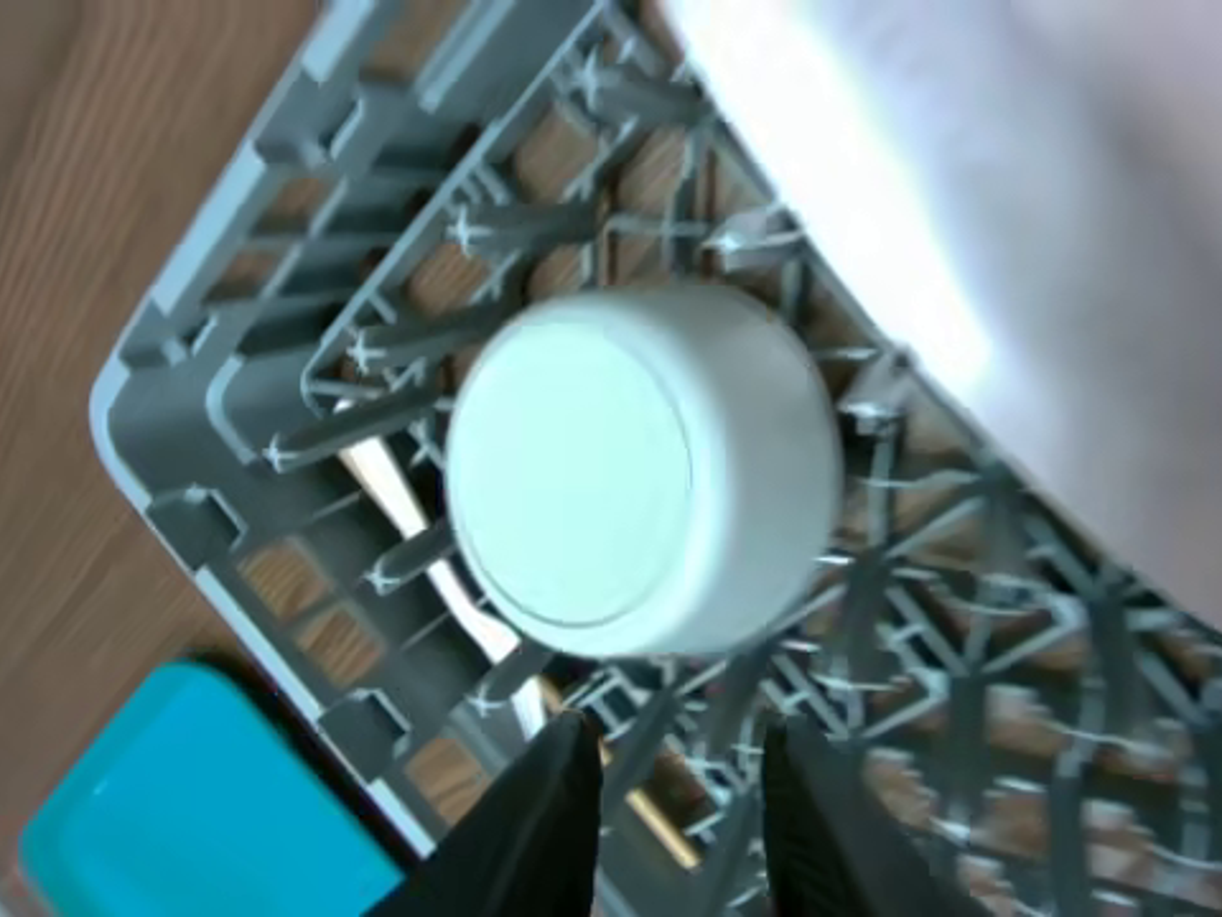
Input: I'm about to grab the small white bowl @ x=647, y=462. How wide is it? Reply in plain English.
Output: Probably around 0.120 m.
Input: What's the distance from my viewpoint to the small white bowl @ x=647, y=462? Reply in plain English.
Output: Depth: 0.217 m.
